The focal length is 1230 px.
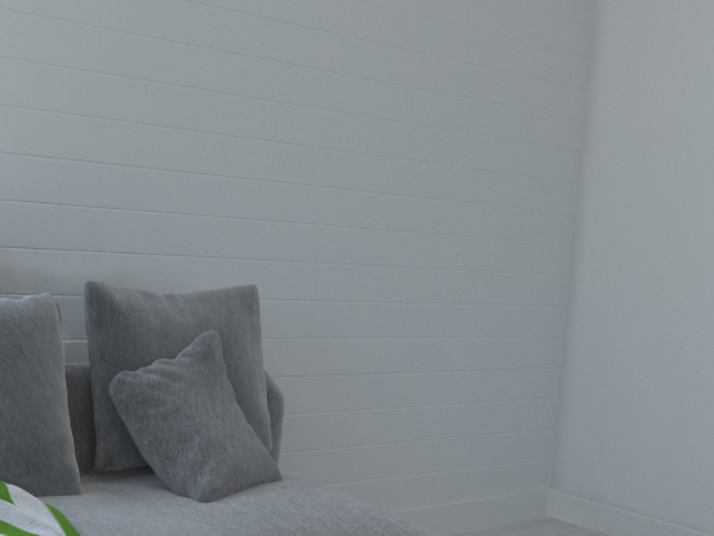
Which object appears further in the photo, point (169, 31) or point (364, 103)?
point (364, 103)

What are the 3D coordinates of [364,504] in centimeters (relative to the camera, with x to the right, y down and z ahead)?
(2, 70, 363)

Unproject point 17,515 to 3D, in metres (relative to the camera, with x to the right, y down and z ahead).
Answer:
(-0.80, 0.59, 3.01)

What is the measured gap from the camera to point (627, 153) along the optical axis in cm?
557

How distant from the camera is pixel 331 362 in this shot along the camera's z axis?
16.1 ft

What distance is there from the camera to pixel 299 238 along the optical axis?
188 inches

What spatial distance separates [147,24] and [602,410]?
273cm

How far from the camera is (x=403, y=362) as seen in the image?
517 cm

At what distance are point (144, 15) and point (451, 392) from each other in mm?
2107

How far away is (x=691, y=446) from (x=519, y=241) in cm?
120

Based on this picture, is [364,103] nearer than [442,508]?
Yes

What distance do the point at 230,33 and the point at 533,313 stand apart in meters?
2.03

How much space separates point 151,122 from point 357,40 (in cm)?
97

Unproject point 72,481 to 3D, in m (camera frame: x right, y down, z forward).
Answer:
(-0.77, 0.58, 3.44)

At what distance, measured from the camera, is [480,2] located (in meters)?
5.27

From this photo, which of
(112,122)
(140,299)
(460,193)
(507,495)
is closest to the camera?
(140,299)

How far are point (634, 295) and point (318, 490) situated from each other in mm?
2346

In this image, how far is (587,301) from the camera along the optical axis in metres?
5.72

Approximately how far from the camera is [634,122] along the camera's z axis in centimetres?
554

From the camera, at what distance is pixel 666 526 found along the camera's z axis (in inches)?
208

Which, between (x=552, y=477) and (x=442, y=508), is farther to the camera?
(x=552, y=477)

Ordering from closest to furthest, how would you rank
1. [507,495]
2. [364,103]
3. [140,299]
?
[140,299], [364,103], [507,495]

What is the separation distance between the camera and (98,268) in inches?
167
